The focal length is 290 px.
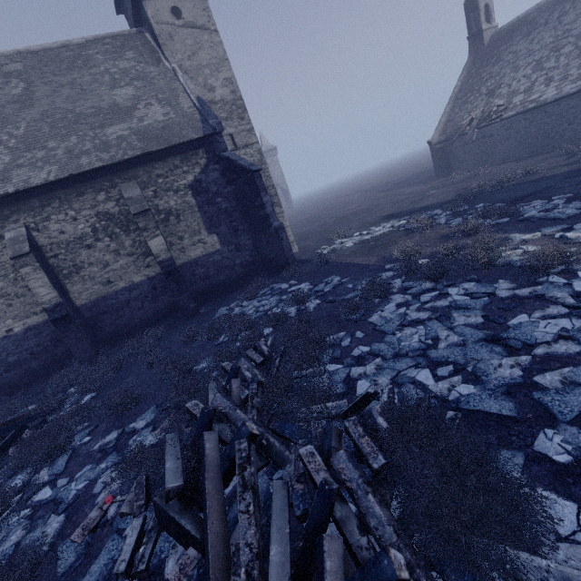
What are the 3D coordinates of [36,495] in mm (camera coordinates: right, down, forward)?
(-4551, 3672, 5211)

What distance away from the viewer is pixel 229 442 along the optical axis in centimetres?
402

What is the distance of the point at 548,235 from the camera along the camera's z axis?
7.49 meters

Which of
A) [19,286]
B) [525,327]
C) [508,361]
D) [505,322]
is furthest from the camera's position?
[19,286]

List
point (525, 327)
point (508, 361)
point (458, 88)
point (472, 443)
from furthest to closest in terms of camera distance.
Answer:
point (458, 88) > point (525, 327) > point (508, 361) > point (472, 443)

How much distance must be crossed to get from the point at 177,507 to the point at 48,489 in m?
3.49

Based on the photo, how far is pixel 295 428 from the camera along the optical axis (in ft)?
14.0

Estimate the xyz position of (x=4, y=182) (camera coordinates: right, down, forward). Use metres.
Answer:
(-10.44, -3.92, 10.59)

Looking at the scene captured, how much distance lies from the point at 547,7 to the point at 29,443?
34745mm

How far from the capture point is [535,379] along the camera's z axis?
12.2ft

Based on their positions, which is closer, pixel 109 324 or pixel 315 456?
pixel 315 456

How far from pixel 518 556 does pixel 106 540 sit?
15.6ft

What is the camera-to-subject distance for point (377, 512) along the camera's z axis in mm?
2691

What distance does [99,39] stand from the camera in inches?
546

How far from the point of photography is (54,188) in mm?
11258

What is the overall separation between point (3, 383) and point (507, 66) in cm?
3444

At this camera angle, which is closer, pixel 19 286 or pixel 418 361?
pixel 418 361

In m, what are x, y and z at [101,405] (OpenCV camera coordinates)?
(-4.60, 2.79, 7.07)

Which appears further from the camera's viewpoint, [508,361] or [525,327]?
[525,327]

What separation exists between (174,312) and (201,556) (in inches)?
453

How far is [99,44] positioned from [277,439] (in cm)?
1902

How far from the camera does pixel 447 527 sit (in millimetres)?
2416

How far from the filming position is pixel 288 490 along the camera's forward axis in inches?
130
